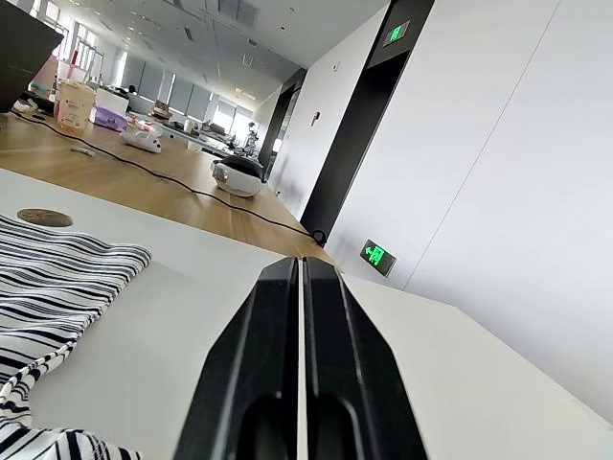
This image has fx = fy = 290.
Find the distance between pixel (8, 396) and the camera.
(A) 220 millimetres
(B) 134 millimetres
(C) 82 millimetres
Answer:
B
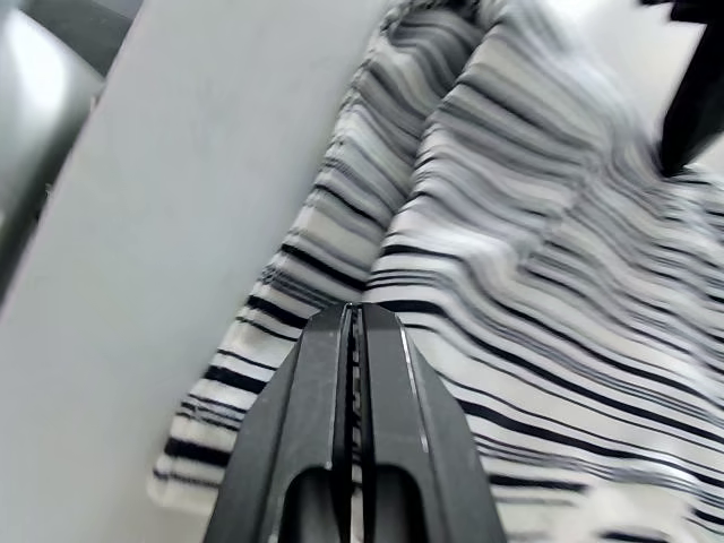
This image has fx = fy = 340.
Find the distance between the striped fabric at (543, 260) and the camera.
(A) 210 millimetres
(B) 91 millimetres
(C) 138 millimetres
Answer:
C
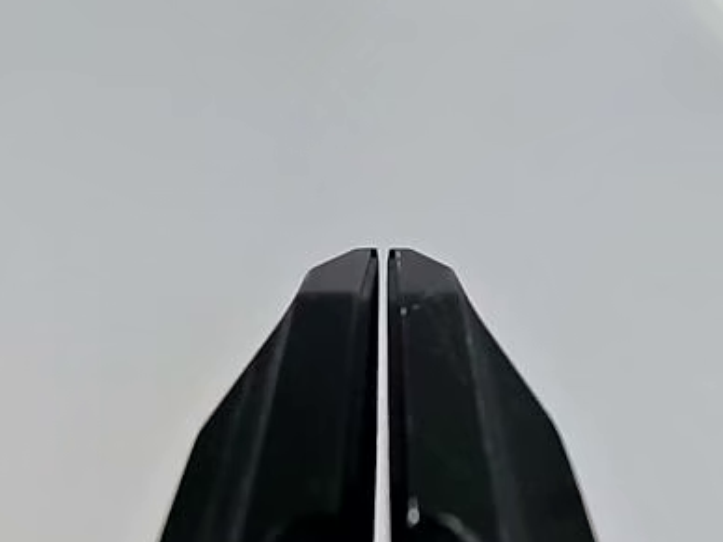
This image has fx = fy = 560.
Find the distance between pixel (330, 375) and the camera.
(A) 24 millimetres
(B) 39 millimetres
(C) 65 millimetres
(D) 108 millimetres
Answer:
C
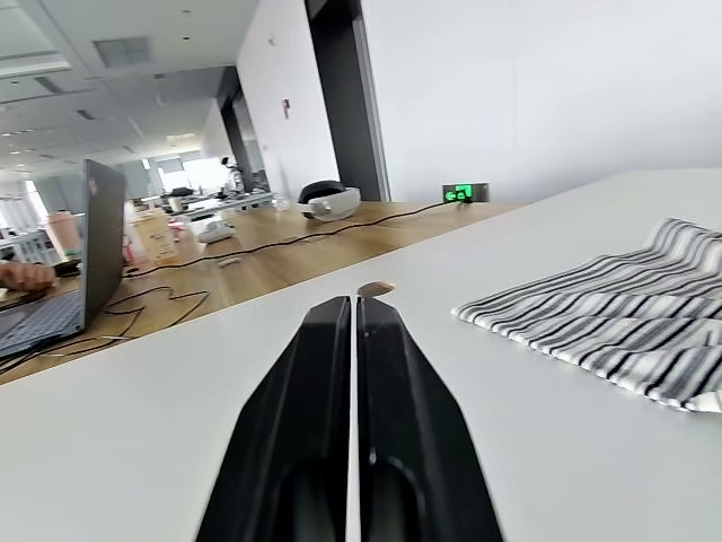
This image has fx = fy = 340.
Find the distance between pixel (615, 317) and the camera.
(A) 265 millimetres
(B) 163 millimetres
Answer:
A
